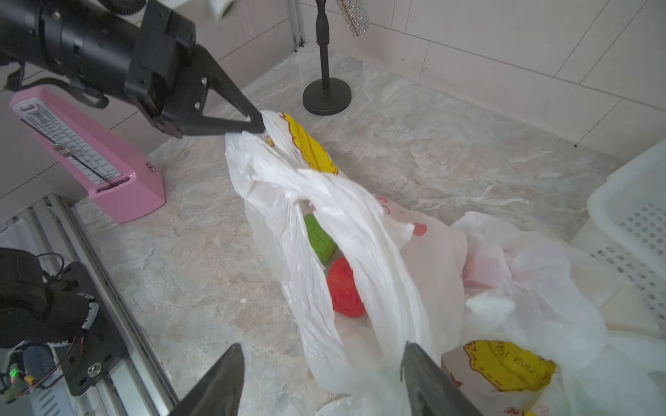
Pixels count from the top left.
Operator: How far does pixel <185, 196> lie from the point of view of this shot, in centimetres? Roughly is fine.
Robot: 46 centimetres
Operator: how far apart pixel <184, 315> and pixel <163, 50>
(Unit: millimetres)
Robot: 324 millimetres
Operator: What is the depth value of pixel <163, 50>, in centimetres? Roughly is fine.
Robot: 18 centimetres
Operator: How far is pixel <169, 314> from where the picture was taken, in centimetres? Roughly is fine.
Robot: 35 centimetres
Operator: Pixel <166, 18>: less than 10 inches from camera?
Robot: yes
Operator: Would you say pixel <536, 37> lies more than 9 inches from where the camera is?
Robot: yes
